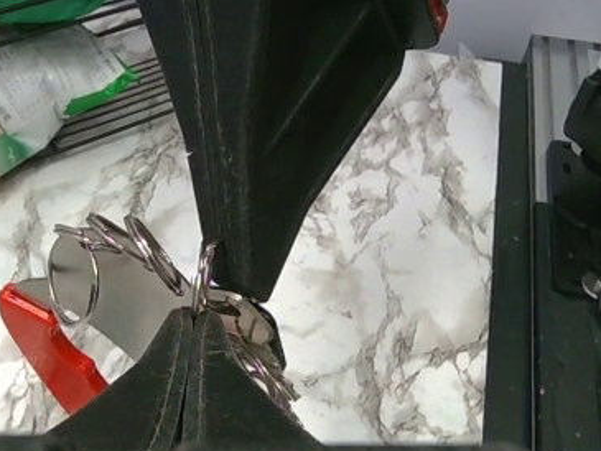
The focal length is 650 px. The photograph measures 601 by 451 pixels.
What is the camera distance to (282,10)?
149 mm

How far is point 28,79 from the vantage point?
560 millimetres

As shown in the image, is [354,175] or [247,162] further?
[354,175]

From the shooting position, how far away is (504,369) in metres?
0.504

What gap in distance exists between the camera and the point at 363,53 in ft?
0.564

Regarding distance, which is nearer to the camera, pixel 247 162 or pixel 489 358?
pixel 247 162

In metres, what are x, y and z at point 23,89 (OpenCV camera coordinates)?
(-0.249, -0.123, 0.559)

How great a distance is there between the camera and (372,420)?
0.459 meters

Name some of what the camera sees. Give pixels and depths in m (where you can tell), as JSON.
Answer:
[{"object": "marble table", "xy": [402, 221], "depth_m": 0.600}, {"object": "keyring", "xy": [94, 287]}]

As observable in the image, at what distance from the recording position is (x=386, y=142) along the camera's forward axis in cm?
67.9

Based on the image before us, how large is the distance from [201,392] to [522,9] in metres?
0.807

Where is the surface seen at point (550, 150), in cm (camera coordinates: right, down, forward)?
(24.8, -7.4, 67.8)

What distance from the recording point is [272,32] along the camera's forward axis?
0.476ft

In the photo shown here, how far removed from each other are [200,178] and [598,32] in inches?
30.56

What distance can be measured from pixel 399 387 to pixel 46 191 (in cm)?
36.7

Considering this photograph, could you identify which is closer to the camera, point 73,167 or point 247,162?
point 247,162

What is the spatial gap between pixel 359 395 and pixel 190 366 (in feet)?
1.264

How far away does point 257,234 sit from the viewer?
0.157 meters
